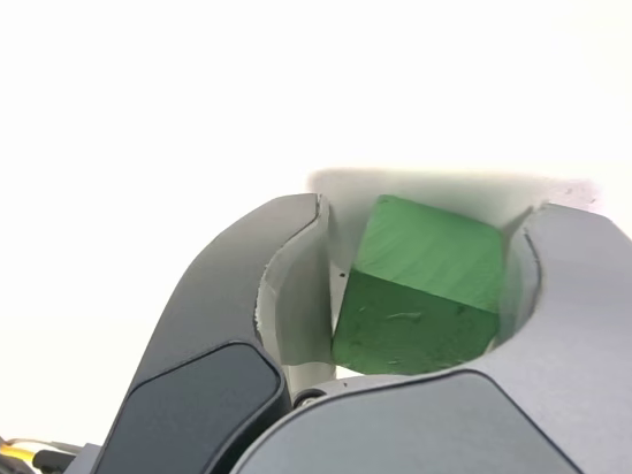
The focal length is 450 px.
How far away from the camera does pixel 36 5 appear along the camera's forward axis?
0.448ft

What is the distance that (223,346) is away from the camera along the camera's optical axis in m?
0.074

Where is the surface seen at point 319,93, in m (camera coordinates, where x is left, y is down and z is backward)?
(-0.001, -0.040, -0.126)

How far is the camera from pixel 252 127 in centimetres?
13.9

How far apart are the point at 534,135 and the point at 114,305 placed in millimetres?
198

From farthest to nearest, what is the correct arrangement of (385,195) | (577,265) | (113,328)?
(113,328) > (385,195) > (577,265)

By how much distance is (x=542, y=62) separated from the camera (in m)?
0.105

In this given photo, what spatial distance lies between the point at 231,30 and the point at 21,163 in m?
0.113

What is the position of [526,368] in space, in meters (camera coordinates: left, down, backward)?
(-0.028, 0.018, -0.059)

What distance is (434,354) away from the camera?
0.114 metres

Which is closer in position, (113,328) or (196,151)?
(196,151)

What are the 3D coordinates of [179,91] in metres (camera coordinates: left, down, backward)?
(0.042, -0.045, -0.139)

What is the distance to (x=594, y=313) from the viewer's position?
66 mm

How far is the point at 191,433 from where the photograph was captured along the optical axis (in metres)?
0.063

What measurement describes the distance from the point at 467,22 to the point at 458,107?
2.1cm

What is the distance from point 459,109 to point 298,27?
0.048 meters

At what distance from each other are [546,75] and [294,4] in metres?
0.065

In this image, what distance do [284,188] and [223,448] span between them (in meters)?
0.099

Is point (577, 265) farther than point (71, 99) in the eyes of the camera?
No

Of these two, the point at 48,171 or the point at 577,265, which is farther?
the point at 48,171

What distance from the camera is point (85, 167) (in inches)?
6.71

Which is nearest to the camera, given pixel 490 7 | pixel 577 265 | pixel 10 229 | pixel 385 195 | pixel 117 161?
pixel 577 265

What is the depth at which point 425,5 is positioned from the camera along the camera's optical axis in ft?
0.348
